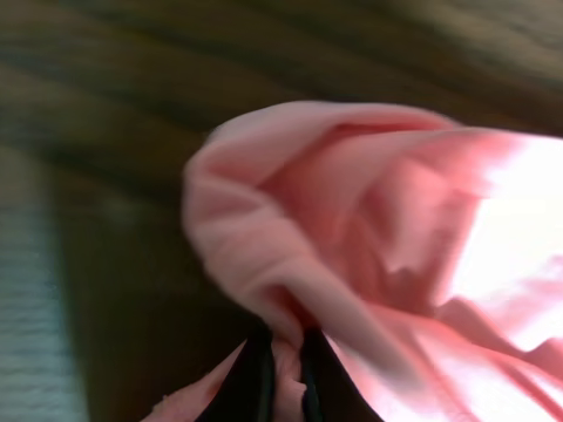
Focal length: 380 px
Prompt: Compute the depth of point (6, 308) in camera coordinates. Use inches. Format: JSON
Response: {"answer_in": 3.3}

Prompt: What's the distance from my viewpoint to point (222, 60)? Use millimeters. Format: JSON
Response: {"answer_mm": 85}

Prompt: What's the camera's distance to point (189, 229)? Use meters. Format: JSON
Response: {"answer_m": 0.087}

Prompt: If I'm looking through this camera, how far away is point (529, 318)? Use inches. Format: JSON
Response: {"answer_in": 4.4}

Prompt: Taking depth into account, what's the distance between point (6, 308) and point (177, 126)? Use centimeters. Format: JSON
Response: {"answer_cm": 5.6}

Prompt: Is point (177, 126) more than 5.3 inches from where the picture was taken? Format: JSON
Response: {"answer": false}

